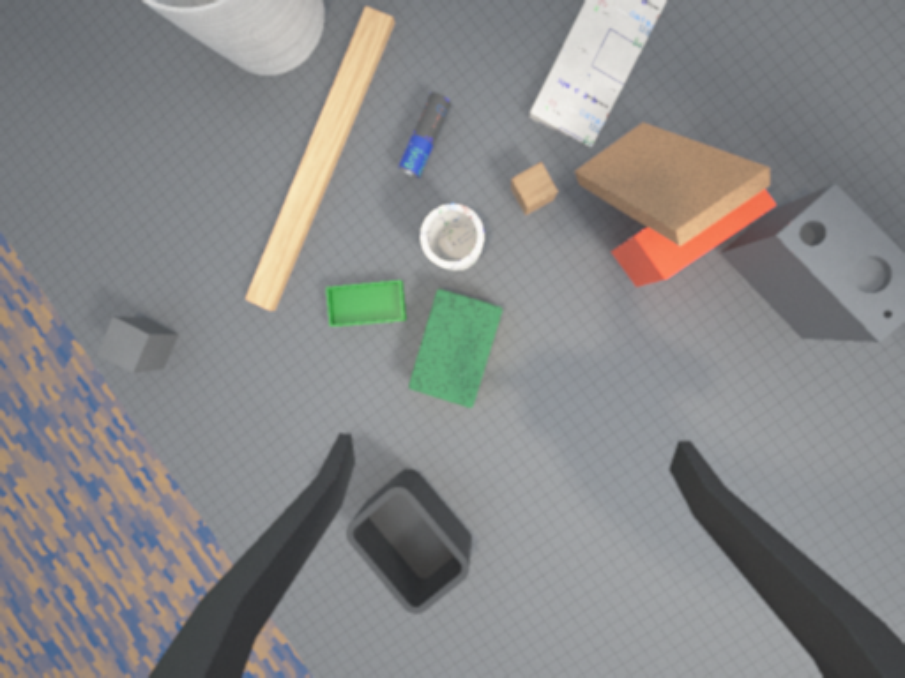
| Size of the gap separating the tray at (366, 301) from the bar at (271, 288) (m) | 0.042 |
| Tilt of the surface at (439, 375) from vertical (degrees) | 90 |
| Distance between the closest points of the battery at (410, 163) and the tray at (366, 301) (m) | 0.094 |
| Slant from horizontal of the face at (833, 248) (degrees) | 1 |
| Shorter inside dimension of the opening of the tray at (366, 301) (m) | 0.033 |
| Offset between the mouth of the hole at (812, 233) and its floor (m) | 0.012 |
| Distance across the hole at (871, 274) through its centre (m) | 0.026 |
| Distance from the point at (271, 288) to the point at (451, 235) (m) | 0.177 |
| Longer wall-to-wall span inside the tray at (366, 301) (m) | 0.067 |
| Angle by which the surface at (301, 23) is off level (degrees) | 80 |
